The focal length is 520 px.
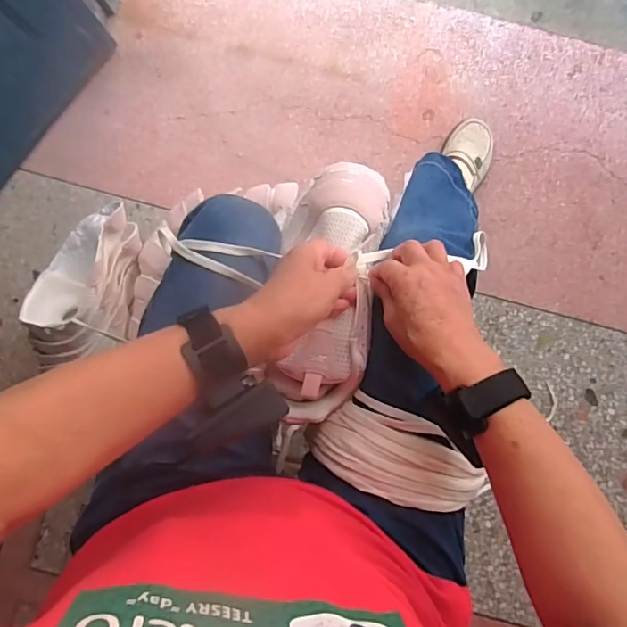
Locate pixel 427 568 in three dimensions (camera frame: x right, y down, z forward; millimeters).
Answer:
(101, 223, 464)

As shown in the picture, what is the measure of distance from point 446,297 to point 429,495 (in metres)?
0.179

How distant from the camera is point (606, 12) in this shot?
0.973m

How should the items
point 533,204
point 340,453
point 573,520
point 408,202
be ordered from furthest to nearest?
point 533,204, point 408,202, point 340,453, point 573,520

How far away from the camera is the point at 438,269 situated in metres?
0.440

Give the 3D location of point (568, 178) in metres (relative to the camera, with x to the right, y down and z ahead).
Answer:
(0.471, -0.249, 0.930)

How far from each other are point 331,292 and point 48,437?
7.89 inches

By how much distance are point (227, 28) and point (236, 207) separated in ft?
2.094

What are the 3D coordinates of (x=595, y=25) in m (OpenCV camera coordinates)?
(0.552, -0.565, 0.971)

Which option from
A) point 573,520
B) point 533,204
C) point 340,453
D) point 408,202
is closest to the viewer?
point 573,520

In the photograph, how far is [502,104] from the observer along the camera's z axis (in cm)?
93.9

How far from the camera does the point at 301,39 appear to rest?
950 millimetres

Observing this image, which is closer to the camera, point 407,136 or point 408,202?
point 408,202

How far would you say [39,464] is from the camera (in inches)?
11.61

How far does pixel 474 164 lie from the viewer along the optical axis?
864 millimetres

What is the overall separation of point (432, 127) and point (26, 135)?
0.715 metres

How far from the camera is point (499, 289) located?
92.2 centimetres

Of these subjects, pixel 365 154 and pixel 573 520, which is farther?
pixel 365 154

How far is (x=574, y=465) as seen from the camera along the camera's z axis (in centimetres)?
34.9

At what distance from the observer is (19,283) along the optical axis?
934mm

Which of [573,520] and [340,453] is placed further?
[340,453]

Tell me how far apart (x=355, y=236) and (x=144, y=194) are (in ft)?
1.935

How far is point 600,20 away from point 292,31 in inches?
23.77
